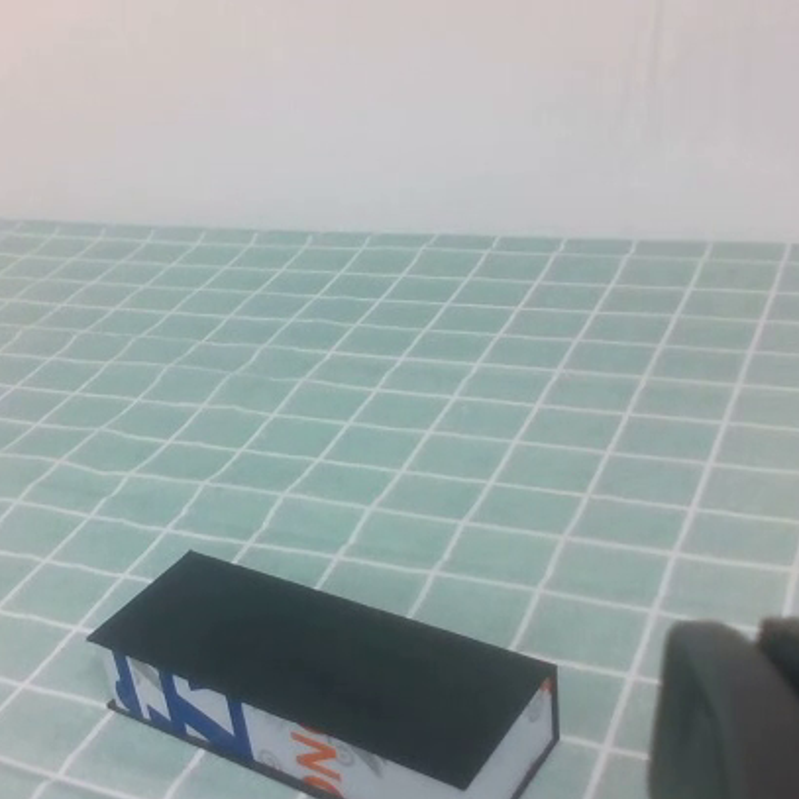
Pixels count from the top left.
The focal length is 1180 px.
check: width of the case < 20 centimetres? Answer: Yes
Longest visible extent of the case? Roughly is fine. Write numbers in words. Answer: Seventeen centimetres
Distance of the case from the lens? Roughly is fine. Write numbers in words. Answer: Forty-two centimetres
